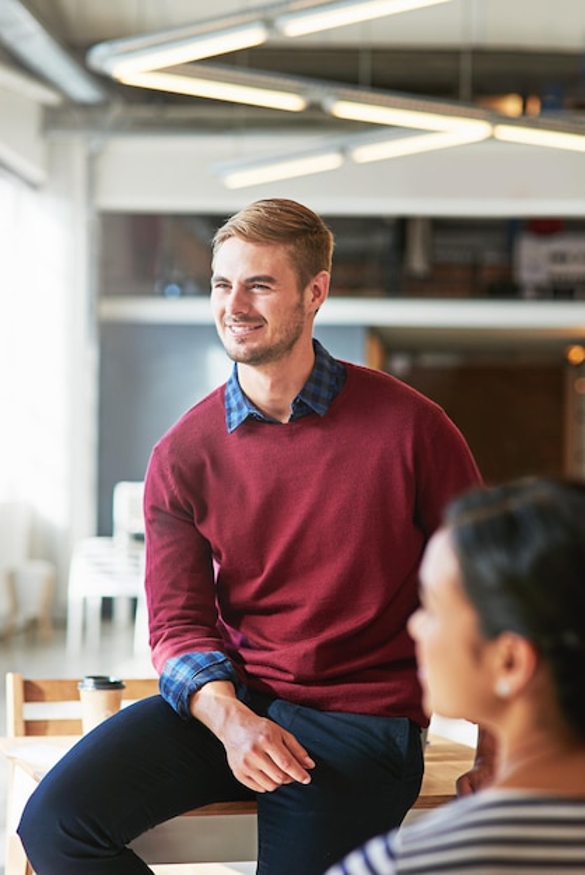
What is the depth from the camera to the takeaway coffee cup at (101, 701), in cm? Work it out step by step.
Edges: (85, 676), (85, 734)
True span across the line of sight ~ 10.7 cm
Span in pixels = 734 - 676 = 58 px
Focal length ~ 1330 px
Depth = focal length * true span / span in pixels = 1330 * 10.7 / 58 = 245.4 cm
